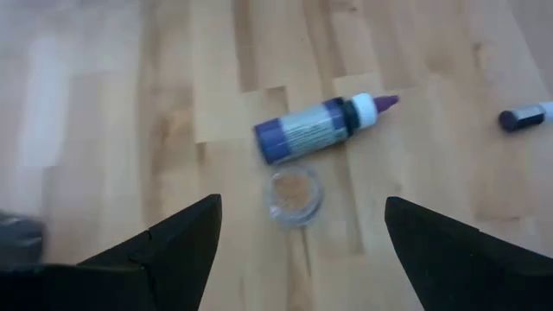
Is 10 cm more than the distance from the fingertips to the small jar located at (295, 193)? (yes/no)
yes

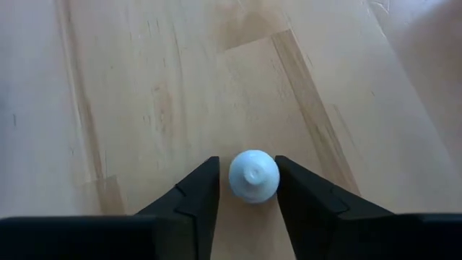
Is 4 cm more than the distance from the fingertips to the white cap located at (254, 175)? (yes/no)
yes

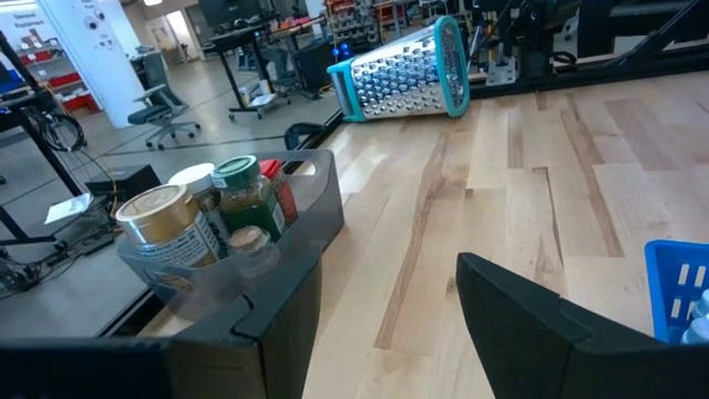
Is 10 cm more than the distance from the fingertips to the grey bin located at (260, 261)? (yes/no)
no

